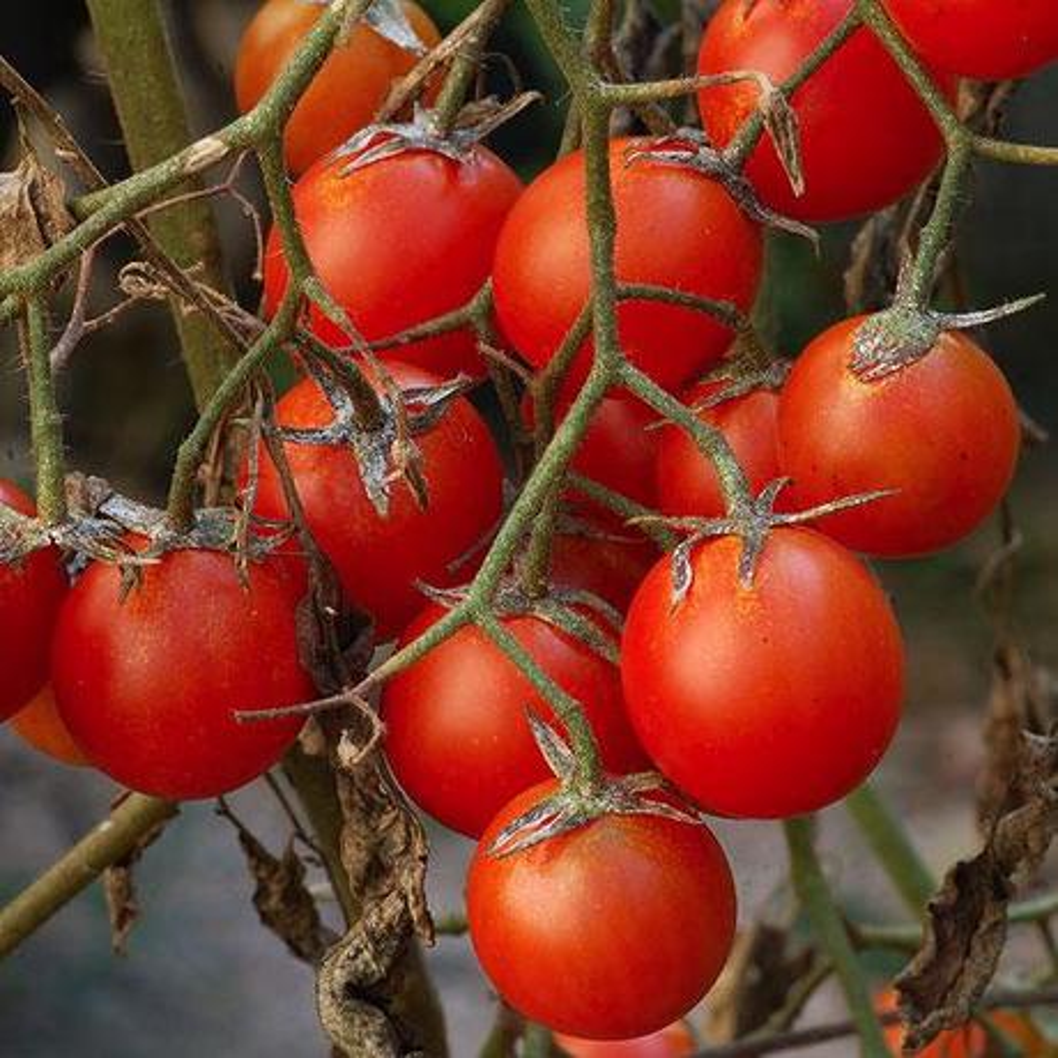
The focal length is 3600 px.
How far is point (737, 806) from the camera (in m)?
0.36
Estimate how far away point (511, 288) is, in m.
0.39
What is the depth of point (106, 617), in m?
0.37
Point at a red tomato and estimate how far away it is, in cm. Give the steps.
Pixel: (764, 675)
Edge pixels: (658, 767), (875, 583)
Size in the image = sqrt((875 - 658)^2 + (767 - 583)^2) = 285 px
Actual size: about 2.8 cm
Distance from the camera = focal length * actual size / size in the image = 3600 * 2.8 / 285 = 35.4 cm
